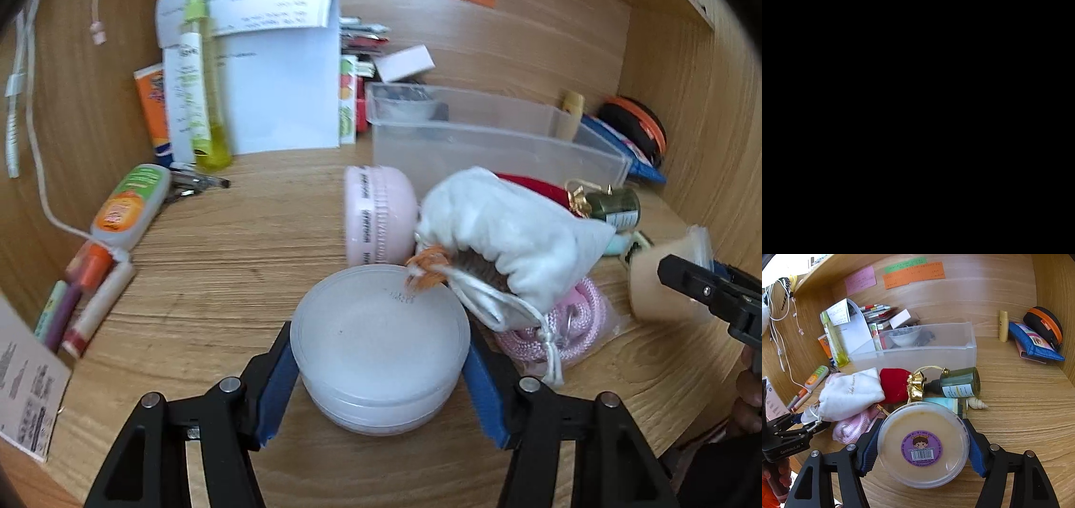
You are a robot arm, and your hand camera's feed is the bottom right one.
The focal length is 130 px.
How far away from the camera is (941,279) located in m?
0.322

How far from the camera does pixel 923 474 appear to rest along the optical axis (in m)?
0.076

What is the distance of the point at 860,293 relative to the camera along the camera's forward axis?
399 mm

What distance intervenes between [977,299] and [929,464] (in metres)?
0.444

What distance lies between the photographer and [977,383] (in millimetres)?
175

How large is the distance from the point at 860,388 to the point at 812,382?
32.4cm

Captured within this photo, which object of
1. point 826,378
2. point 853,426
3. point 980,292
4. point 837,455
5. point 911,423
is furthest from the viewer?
point 826,378

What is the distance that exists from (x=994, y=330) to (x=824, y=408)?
49.2 cm

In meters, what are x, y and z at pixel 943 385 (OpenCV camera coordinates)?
(0.035, 0.006, 0.183)

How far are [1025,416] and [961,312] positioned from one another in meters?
0.362

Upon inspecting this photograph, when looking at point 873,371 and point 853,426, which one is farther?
point 873,371

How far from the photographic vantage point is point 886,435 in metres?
0.088

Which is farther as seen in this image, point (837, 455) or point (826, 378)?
point (826, 378)

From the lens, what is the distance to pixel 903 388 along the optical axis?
0.194 metres

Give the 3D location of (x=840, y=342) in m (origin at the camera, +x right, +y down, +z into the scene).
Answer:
(-0.289, -0.147, 0.411)

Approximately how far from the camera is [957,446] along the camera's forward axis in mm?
81

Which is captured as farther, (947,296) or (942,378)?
(947,296)

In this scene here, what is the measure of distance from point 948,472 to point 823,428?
179 millimetres

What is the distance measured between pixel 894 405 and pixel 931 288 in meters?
0.379

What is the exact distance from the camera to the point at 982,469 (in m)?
0.057

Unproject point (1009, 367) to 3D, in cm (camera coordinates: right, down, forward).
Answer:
(19.8, -3.3, 23.9)

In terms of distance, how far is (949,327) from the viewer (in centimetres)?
30.6

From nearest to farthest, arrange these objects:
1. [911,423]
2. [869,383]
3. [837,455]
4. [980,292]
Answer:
[837,455] < [911,423] < [869,383] < [980,292]
